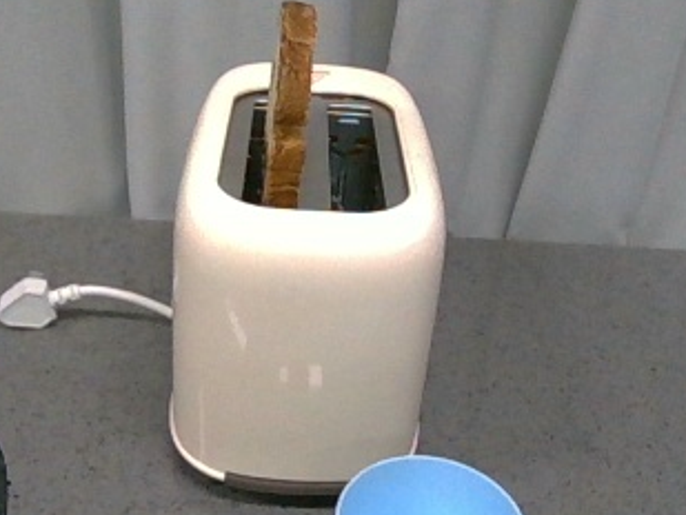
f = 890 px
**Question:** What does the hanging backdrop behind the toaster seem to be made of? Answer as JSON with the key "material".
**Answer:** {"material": "fabric"}

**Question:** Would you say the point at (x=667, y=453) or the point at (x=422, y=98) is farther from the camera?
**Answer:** the point at (x=422, y=98)

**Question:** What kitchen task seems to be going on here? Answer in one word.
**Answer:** Toasting

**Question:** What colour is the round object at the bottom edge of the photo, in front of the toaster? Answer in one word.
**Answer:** Blue

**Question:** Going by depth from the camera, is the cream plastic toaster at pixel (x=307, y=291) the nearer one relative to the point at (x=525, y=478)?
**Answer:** yep

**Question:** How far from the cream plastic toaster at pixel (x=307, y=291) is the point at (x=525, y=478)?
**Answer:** approx. 19.1 cm

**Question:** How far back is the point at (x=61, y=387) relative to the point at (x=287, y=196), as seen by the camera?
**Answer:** approx. 12.2 cm

